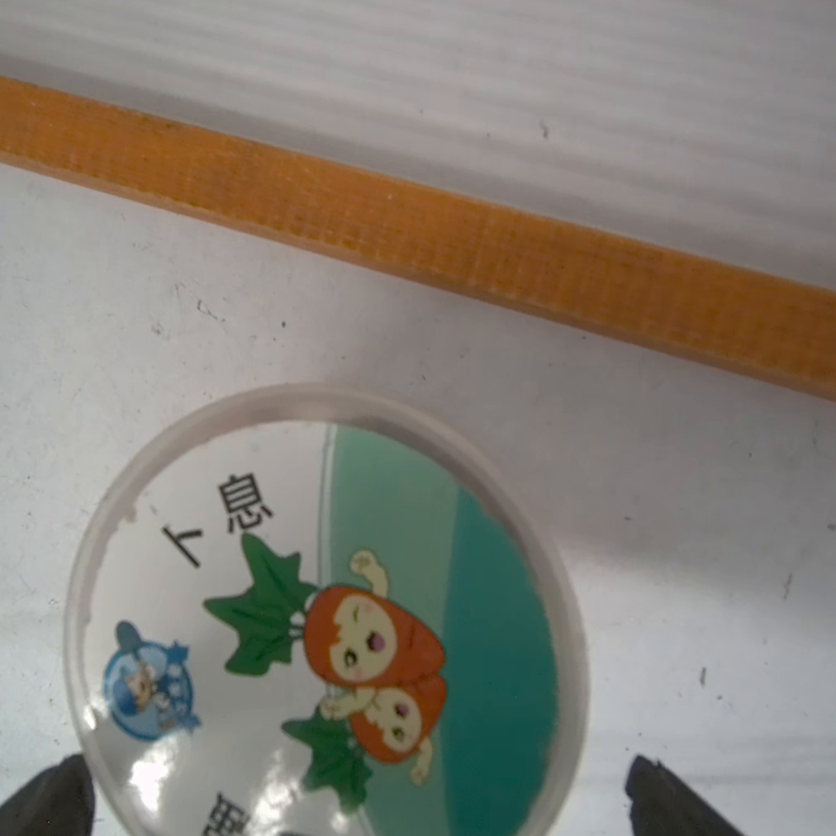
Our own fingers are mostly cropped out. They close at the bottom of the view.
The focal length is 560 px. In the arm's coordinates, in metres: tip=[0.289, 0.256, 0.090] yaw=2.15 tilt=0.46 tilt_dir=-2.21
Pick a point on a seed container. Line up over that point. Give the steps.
Seed container: at (321, 663)
Where the gripper would land: (358, 796)
Gap right in the image ≈ -0.004 m
Gap up in the image ≈ 0.024 m
Image right, in the arm's axes = (cos(yaw), sin(yaw)) = (cos(2.15), sin(2.15)) = (-0.547, 0.837)
Image up, in the arm's axes = (-sin(yaw), cos(yaw)) = (-0.837, -0.547)
Move = gap right · image right + gap up · image up = -0.004 · (-0.547, 0.837) + 0.024 · (-0.837, -0.547) = (-0.018, -0.016) m
Goal = tip + move = (0.289, 0.256) + (-0.018, -0.016) = (0.271, 0.240) m
Length of the move = √((-0.018)² + (-0.016)²) = 0.024 m
Lined up to begin with (within 0.02 m)? 0.024 ≥ 0.02, so no
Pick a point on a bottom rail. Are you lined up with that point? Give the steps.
Bottom rail: at (441, 234)
Where the gripper would land: (358, 796)
Gap right in the image ≈ 0.012 m
Gap up in the image ≈ 0.109 m
Image right, in the arm's axes = (cos(yaw), sin(yaw)) = (cos(2.15), sin(2.15)) = (-0.547, 0.837)
Image up, in the arm's axes = (-sin(yaw), cos(yaw)) = (-0.837, -0.547)
Move = gap right · image right + gap up · image up = 0.012 · (-0.547, 0.837) + 0.109 · (-0.837, -0.547) = (-0.098, -0.050) m
Goal = tip + move = (0.289, 0.256) + (-0.098, -0.050) = (0.191, 0.206) m
Length of the move = √((-0.098)² + (-0.050)²) = 0.110 m
Lined up (within 0.02 m)? 0.110 ≥ 0.02, so no
